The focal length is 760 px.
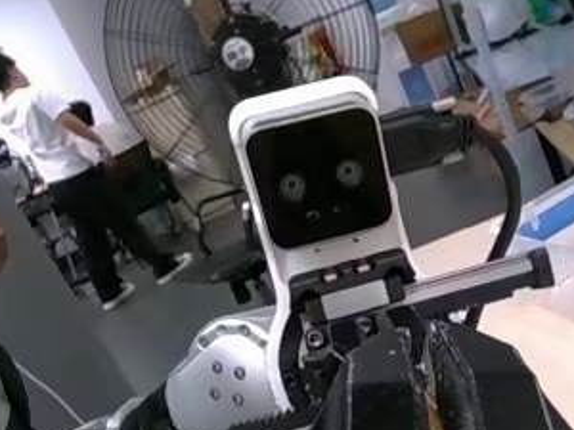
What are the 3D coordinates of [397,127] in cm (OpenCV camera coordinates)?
(3.6, -2.8, 24.4)

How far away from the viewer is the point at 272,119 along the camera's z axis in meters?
0.228

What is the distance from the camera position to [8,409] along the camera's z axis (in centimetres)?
34.8

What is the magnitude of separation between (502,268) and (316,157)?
0.065 m

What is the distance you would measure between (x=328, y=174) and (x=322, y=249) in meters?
0.024

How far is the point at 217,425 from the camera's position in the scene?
1.048 feet

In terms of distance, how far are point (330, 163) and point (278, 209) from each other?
0.021m

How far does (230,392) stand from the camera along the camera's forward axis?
0.315 metres

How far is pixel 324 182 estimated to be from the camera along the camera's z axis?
0.766ft

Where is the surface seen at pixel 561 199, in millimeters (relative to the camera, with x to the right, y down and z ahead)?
(226, -13, 604)

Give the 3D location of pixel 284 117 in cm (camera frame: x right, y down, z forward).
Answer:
(0.0, -2.8, 22.8)

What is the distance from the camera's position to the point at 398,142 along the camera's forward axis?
24.4 centimetres

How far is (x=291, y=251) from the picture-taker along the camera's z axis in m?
0.240

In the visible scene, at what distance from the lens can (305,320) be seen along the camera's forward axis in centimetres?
22.8

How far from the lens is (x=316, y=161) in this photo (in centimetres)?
23.1
